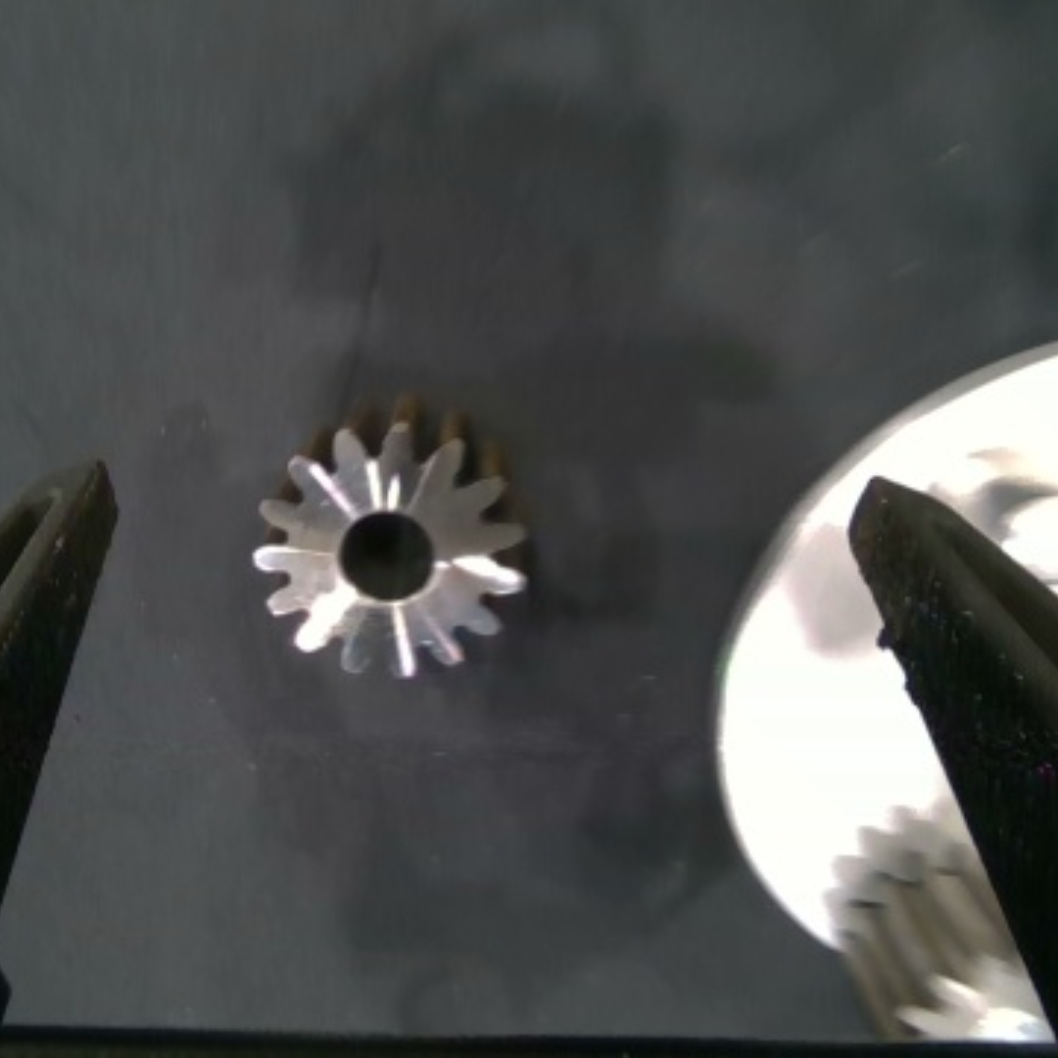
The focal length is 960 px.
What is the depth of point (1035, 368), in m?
0.154
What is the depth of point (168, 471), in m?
0.174
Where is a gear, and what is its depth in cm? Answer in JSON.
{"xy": [383, 556], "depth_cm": 17.1}
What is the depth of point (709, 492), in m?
0.171
